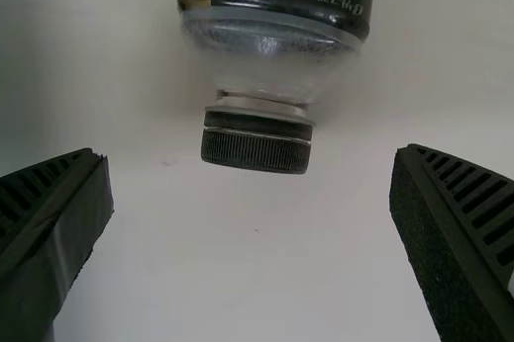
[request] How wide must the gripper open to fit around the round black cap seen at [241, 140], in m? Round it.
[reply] about 0.02 m
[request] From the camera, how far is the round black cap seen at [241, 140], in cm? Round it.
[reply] about 13 cm
